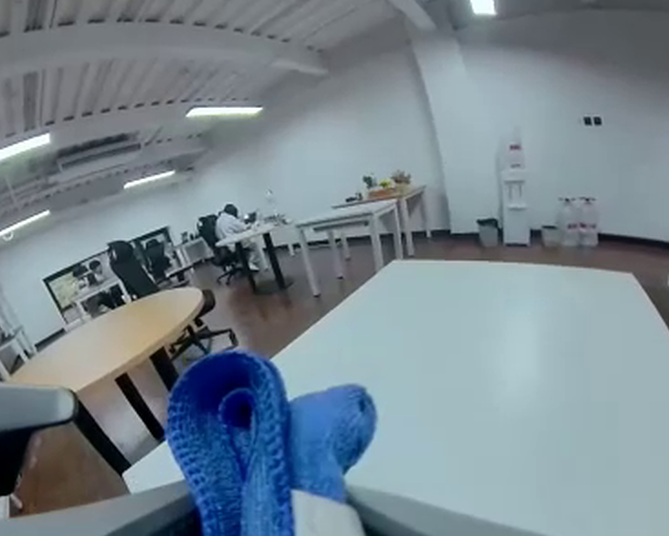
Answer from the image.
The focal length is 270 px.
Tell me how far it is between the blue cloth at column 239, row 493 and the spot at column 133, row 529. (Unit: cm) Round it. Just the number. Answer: 3
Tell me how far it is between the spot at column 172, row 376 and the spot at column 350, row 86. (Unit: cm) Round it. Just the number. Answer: 390
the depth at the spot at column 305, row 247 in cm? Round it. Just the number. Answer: 258
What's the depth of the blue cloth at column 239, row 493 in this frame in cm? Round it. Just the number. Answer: 6
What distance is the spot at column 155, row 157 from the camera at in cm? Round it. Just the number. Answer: 438
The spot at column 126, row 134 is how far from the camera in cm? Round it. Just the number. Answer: 347
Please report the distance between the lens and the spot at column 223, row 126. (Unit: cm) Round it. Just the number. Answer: 466
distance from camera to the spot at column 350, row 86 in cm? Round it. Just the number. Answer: 347
